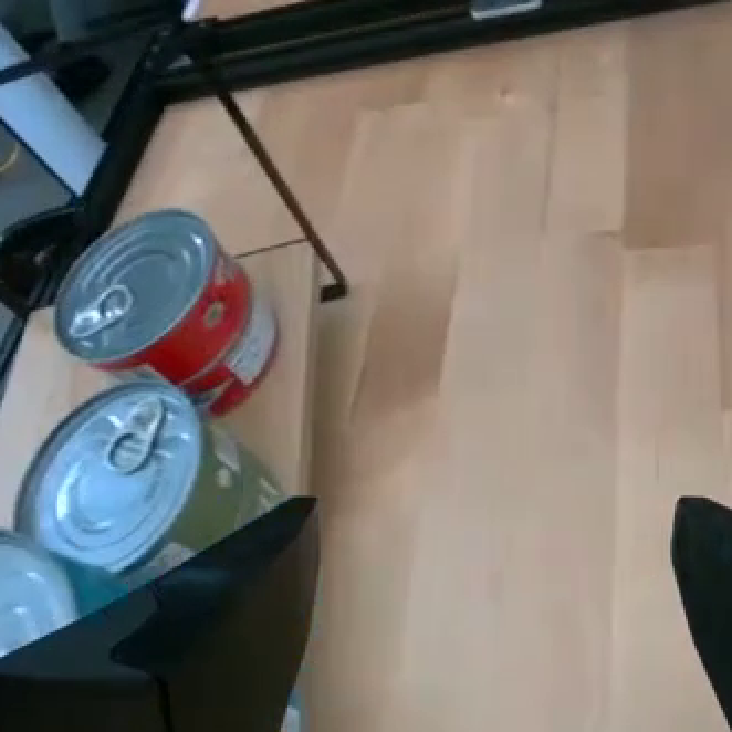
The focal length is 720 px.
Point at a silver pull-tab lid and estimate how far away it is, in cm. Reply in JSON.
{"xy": [111, 306], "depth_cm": 32.7}
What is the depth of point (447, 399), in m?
0.373
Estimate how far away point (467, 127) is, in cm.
47.3
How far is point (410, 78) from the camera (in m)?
0.517
